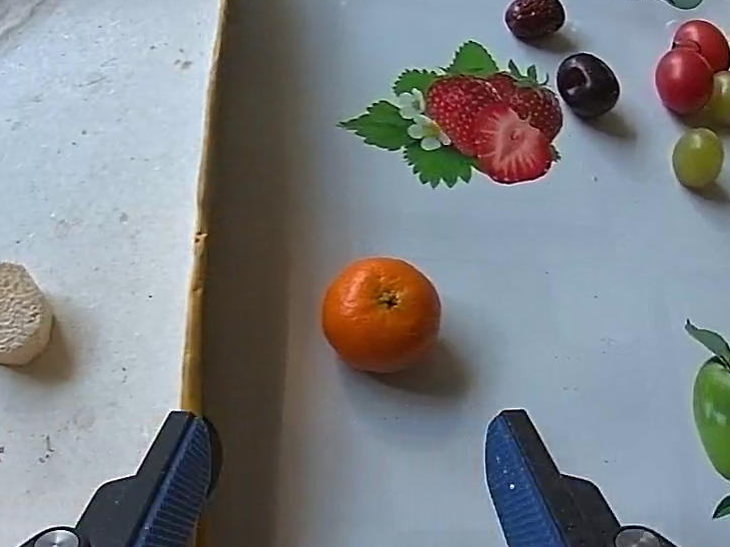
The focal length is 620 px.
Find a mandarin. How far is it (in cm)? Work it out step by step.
Location: (379, 312)
Endpoints: (320, 315), (440, 315)
Apparent span = 440 - 320 = 120 px
Physical span ≈ 3.6 cm
Distance from the camera = focal length × physical span / apparent span = 620 × 3.6 / 120 = 18.6 cm
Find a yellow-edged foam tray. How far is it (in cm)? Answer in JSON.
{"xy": [61, 144], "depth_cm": 21.9}
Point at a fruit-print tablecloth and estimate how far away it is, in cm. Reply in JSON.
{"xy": [377, 31], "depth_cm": 25.8}
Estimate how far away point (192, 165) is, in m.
0.22
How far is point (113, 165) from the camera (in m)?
0.22
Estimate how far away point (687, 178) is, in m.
0.23
